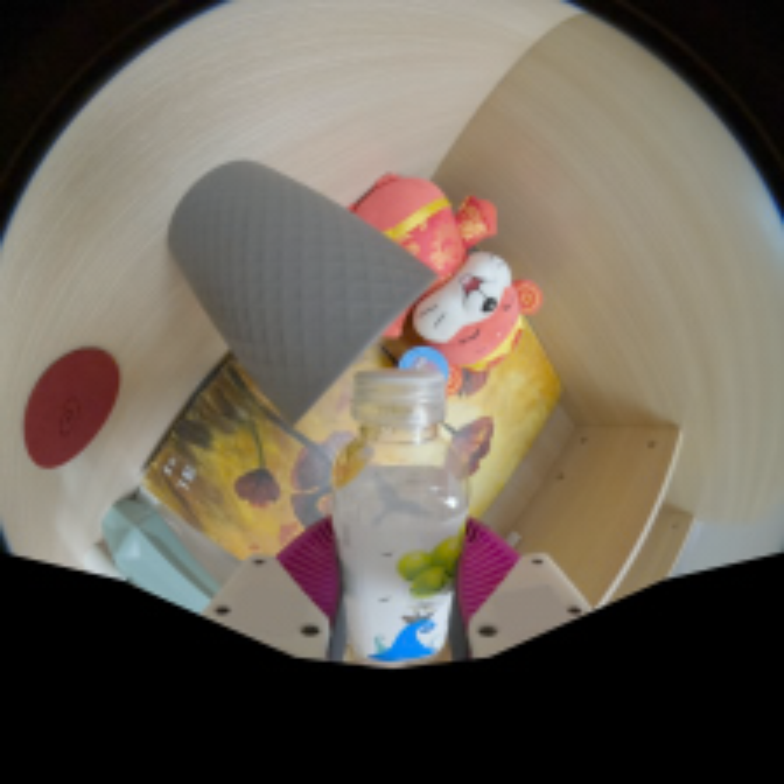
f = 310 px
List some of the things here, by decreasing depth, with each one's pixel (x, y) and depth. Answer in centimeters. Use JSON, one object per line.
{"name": "wooden shelf", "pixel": [603, 495], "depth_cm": 36.6}
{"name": "yellow floral placemat", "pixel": [250, 481], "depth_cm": 28.4}
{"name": "gray textured cup", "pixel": [292, 281], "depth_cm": 8.4}

